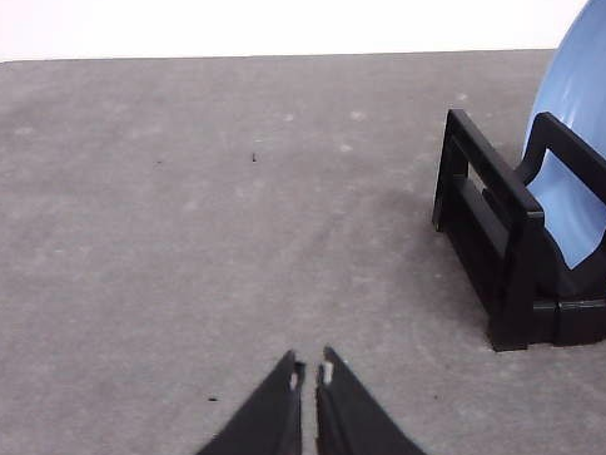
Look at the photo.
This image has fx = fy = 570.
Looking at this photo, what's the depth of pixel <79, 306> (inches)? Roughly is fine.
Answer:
12
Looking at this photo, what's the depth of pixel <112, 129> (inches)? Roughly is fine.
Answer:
20
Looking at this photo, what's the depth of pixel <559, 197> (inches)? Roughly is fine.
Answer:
13
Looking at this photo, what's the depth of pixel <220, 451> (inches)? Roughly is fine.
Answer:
3
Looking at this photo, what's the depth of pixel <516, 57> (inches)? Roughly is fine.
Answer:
26
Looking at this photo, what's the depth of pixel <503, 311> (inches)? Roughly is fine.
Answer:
11
